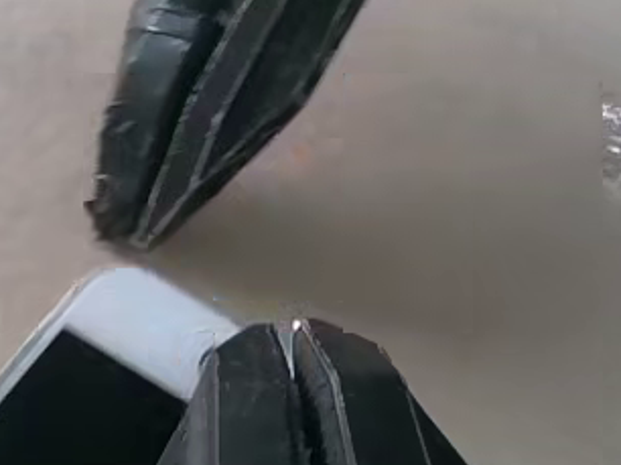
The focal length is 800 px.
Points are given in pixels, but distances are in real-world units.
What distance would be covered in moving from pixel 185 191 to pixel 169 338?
1.22 inches

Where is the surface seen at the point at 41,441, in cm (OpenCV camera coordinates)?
(-3.6, 2.8, 10.2)

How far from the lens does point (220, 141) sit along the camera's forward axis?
0.137m

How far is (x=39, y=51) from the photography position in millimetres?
182

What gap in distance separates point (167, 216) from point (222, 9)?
3.8cm

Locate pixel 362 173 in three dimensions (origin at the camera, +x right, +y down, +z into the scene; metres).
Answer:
(0.011, -0.013, 0.183)

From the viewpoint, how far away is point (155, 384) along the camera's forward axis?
0.111 meters

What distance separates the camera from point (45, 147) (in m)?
0.163

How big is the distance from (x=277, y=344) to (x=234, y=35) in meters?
0.066

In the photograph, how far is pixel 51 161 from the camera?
0.161m

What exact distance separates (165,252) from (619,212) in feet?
0.376

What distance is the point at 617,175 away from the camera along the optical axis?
214 mm

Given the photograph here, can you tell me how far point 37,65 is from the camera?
0.585 ft

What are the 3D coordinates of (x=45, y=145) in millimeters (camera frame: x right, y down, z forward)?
(-55, -18, 163)

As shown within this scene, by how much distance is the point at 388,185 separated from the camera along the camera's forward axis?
183 mm

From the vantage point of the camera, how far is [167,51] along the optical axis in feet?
0.454
